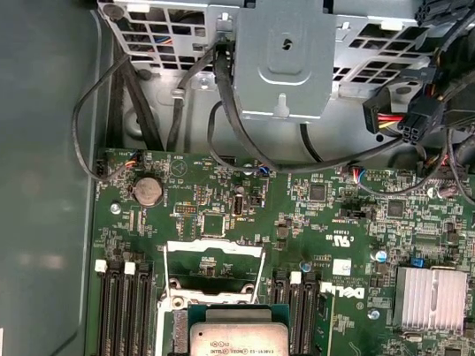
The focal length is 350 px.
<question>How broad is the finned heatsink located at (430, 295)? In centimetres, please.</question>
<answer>I'd estimate 4.7cm.</answer>
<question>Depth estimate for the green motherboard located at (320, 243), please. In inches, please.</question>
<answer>Its depth is about 10.1in.</answer>
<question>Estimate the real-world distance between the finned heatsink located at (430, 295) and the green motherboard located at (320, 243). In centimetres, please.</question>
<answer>Roughly 8.3cm.</answer>
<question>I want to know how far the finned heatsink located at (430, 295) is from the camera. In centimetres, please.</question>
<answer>It's 24.3cm away.</answer>
